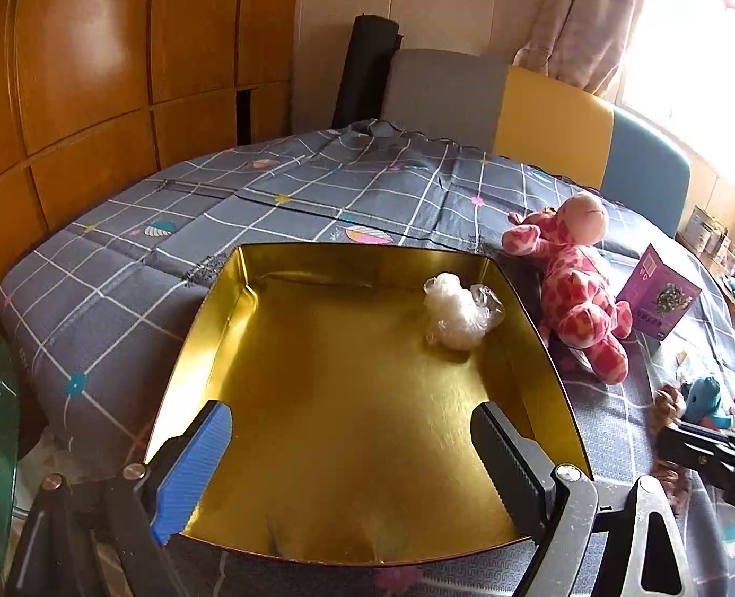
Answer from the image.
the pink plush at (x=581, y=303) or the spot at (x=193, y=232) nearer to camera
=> pink plush at (x=581, y=303)
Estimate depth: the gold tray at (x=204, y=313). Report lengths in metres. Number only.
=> 0.237
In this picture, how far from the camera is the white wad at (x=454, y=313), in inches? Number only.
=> 11.0
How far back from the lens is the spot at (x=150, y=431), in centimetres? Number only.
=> 19.4
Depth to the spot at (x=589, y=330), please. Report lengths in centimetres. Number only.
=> 22.6
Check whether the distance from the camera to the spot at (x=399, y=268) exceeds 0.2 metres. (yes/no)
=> Yes.
